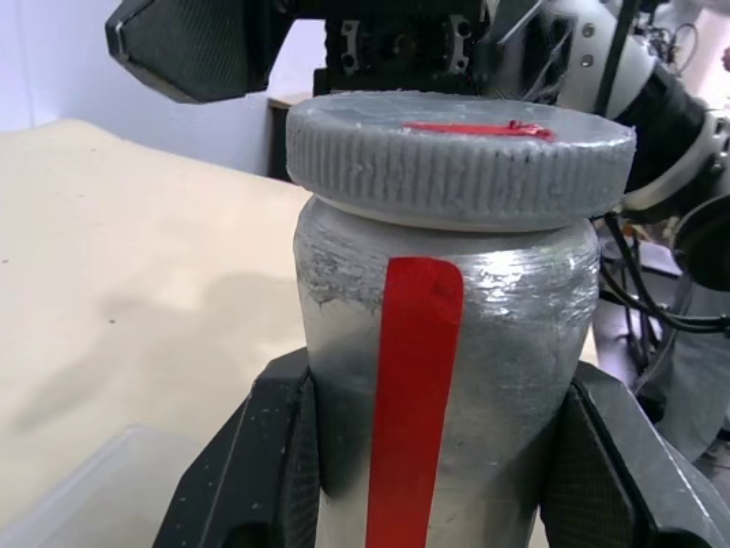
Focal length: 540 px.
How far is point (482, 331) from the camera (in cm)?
6.5
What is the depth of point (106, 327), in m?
0.358
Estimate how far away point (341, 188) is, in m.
0.063
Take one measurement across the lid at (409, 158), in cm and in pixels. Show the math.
Real size ~ 4.3 cm
Edges: (286, 147), (625, 179)
Apparent size = sqrt((625 - 286)**2 + (179 - 147)**2) = 341 px
